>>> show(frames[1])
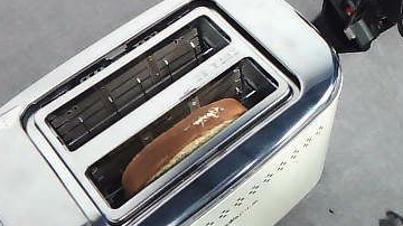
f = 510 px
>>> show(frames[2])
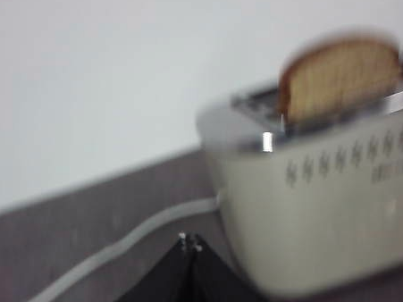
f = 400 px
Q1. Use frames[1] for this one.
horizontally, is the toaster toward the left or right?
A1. left

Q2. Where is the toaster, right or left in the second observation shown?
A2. right

